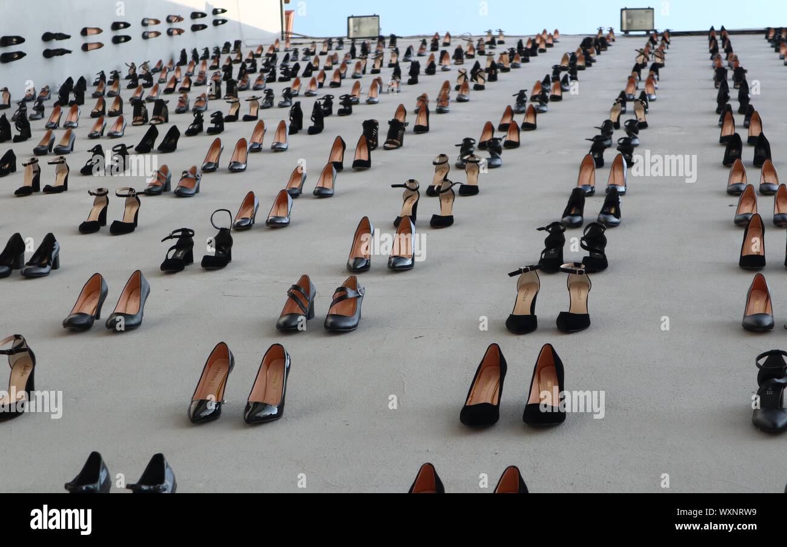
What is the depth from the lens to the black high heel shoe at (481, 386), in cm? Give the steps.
Edge pixels: (498, 344), (467, 427)
Real span across the line of sight: about 42.5 cm
Span in the image = sqrt((498 - 467)^2 + (427 - 344)^2) = 89 px
Focal length: about 840 px
Depth = focal length * real span / span in the image = 840 * 42.5 / 89 = 401.1 cm
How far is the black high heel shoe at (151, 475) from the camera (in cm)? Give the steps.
Edge pixels: (125, 486), (176, 486)
Real span across the line of sight: about 19.9 cm
Span in the image = 176 - 125 = 51 px
Depth = focal length * real span / span in the image = 840 * 19.9 / 51 = 327.8 cm
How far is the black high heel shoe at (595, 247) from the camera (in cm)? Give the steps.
Edge pixels: (593, 222), (595, 273)
Real span across the line of sight: about 36.2 cm
Span in the image = sqrt((595 - 593)^2 + (273 - 222)^2) = 51 px
Depth = focal length * real span / span in the image = 840 * 36.2 / 51 = 596.2 cm
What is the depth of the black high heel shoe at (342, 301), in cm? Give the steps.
Edge pixels: (355, 275), (336, 333)
Real span across the line of sight: about 37.6 cm
Span in the image = sqrt((355 - 336)^2 + (333 - 275)^2) = 61 px
Depth = focal length * real span / span in the image = 840 * 37.6 / 61 = 517.8 cm
